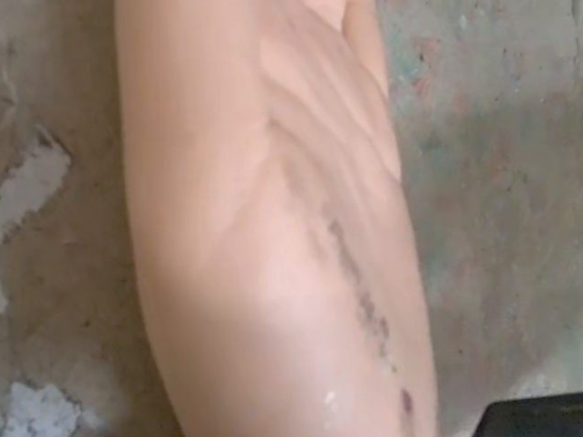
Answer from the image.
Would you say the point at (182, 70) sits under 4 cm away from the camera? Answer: no
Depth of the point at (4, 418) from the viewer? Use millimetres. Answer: 96 mm
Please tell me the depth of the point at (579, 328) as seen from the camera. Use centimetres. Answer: 24.7 cm
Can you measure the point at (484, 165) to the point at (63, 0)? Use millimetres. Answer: 141 mm
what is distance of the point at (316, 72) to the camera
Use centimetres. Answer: 10.9 cm
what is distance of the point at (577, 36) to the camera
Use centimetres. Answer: 25.9 cm
